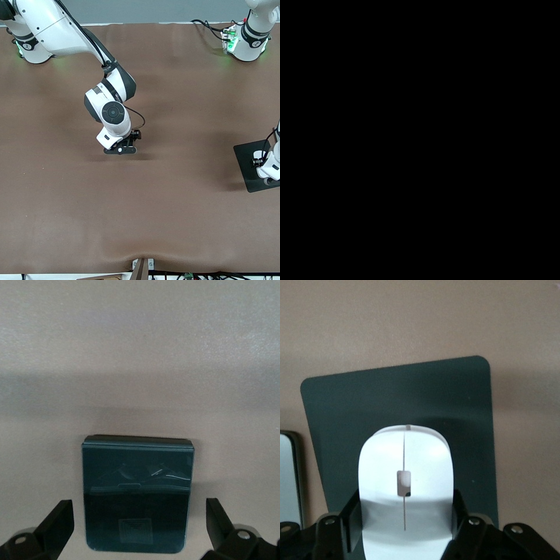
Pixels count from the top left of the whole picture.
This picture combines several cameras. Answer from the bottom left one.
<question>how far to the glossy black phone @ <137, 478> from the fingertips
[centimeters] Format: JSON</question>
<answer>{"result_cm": 3.4}</answer>
